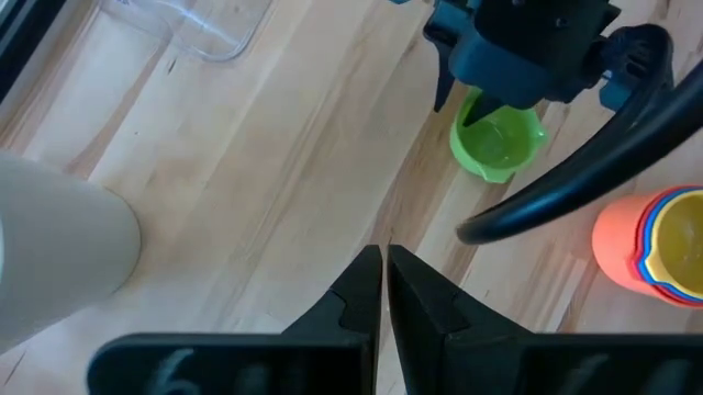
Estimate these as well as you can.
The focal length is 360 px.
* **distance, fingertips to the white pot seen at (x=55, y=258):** 7.2 in
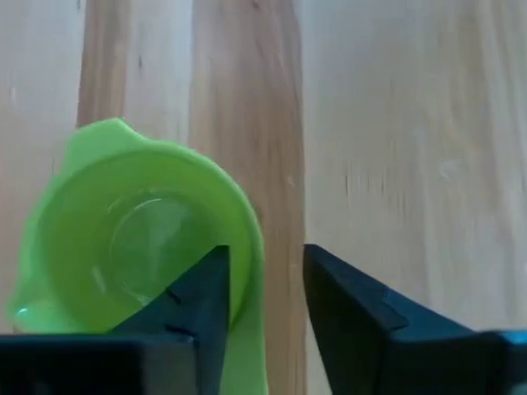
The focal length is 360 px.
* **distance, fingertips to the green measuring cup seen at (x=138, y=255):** 1.9 in
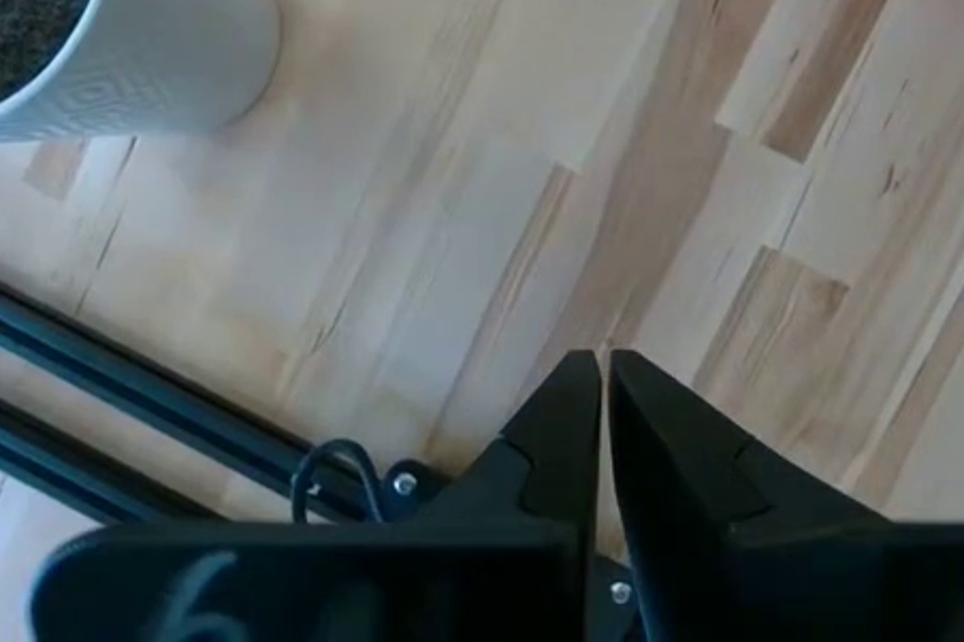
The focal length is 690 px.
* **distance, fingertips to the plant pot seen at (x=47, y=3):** 8.6 in
